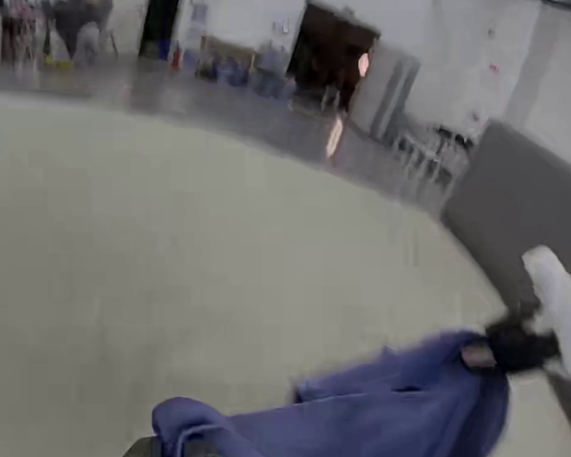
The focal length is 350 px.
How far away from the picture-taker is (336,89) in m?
7.36

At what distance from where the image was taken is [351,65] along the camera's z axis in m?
7.06

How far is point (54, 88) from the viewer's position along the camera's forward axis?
2.91m

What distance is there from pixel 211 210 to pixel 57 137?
471 millimetres

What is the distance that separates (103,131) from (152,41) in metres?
6.30

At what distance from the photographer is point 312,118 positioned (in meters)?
6.08

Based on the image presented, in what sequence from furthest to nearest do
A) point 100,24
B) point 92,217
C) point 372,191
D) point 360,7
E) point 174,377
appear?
1. point 360,7
2. point 100,24
3. point 372,191
4. point 92,217
5. point 174,377

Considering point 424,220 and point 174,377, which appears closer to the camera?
point 174,377

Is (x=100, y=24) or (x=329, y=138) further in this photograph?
(x=329, y=138)

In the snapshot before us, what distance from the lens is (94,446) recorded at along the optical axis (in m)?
0.25

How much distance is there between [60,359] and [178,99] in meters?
4.11

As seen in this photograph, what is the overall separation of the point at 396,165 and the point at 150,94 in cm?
380.0

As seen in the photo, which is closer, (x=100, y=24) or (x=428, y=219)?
(x=428, y=219)

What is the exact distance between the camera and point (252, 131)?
12.326ft

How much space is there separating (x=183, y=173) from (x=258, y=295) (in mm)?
409

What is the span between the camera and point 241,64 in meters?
5.80

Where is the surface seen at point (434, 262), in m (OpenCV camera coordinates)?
(0.460, 0.085, 1.033)

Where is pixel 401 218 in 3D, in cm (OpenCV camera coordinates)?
(41.6, -4.4, 123.4)

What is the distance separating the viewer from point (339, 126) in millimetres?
6483

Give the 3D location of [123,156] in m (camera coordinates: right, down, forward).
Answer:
(-0.380, -0.188, 0.776)

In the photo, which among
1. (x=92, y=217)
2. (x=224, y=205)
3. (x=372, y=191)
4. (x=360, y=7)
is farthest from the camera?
(x=360, y=7)

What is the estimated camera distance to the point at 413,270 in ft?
2.95

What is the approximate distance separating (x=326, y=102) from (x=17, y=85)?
601.0 cm
